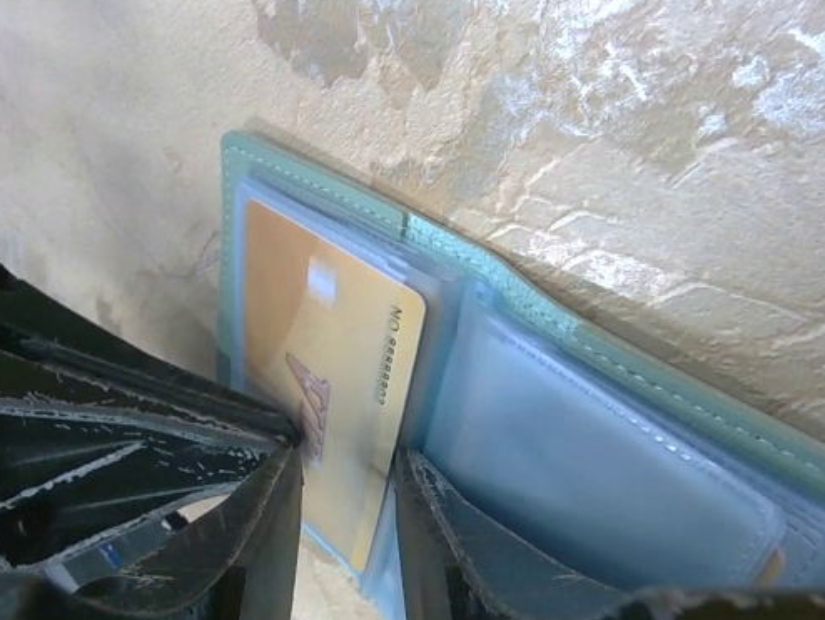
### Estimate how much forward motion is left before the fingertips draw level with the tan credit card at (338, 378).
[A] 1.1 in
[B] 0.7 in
[B] 0.7 in

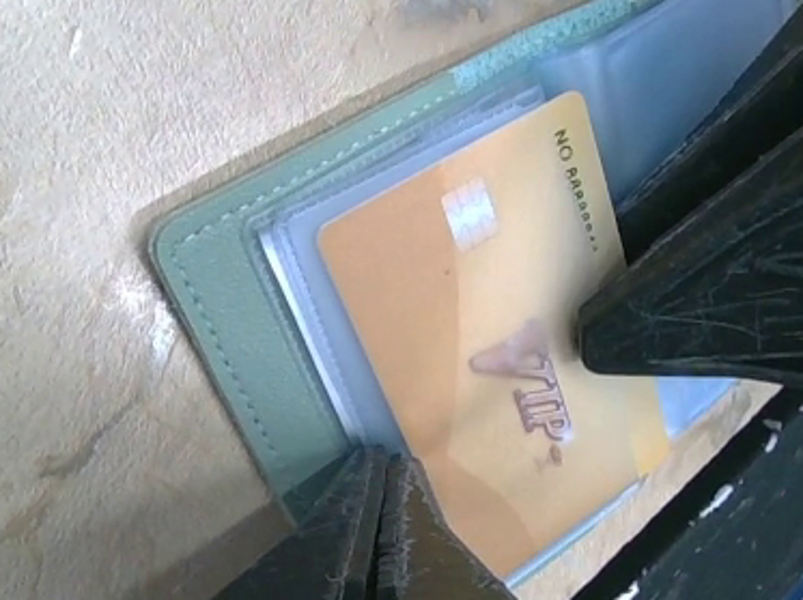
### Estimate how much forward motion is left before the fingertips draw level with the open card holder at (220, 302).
0.3 in

